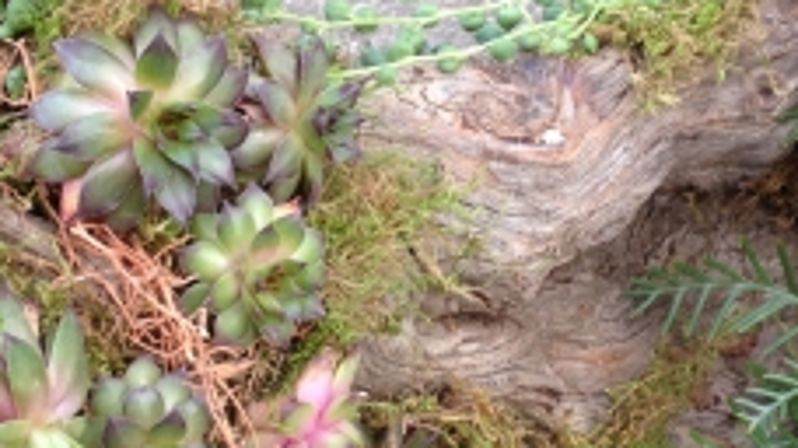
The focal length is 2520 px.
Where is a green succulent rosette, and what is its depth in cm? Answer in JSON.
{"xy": [141, 124], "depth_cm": 64.7}
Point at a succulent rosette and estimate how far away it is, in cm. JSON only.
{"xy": [15, 411], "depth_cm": 61.6}
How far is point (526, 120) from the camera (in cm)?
75.0
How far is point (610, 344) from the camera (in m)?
0.798
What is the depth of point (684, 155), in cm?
77.3
